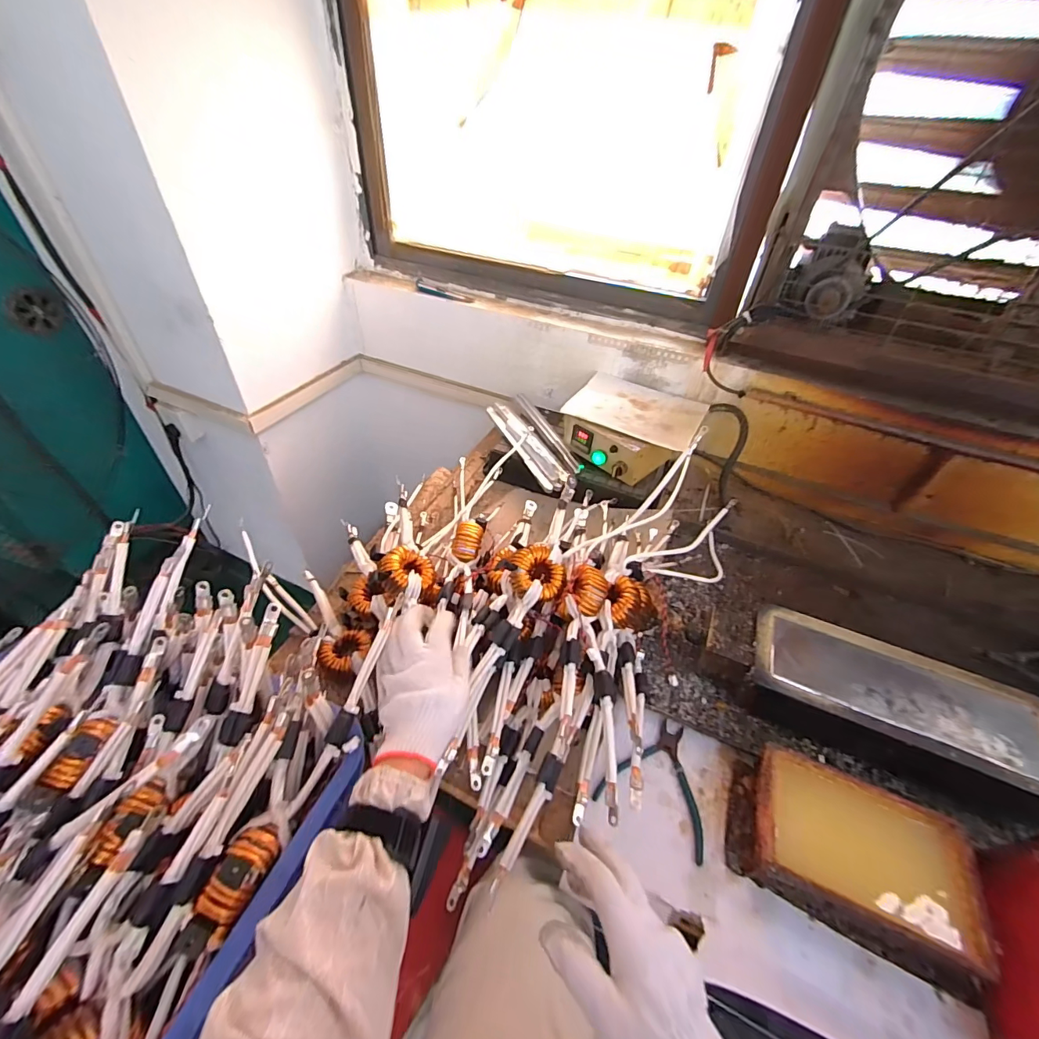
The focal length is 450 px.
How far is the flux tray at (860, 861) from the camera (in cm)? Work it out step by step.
Edge pixels: (727, 798), (994, 947)
True size parallel to the image plane ≈ 32.4 cm
Size in pixels = sqrt((994 - 727)^2 + (947 - 798)^2) = 306 px
Depth = focal length * true size / size in pixels = 450 * 32.4 / 306 = 47.6 cm
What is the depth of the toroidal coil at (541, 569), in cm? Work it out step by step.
Edge pixels: (541, 543), (541, 601)
True size parallel to the image plane ≈ 8.2 cm
Size in pixels = 601 - 543 = 58 px
Depth = focal length * true size / size in pixels = 450 * 8.2 / 58 = 63.6 cm
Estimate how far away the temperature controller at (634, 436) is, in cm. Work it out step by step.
Edge pixels: (561, 407), (690, 446)
True size parallel to the image plane ≈ 27.9 cm
Size in pixels = sqrt((690 - 561)^2 + (446 - 407)^2) = 135 px
Depth = focal length * true size / size in pixels = 450 * 27.9 / 135 = 93.0 cm
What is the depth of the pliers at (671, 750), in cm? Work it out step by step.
Edge pixels: (593, 790), (704, 860)
True size parallel to the image plane ≈ 16.1 cm
Size in pixels = sqrt((704 - 593)^2 + (860 - 790)^2) = 131 px
Depth = focal length * true size / size in pixels = 450 * 16.1 / 131 = 55.3 cm
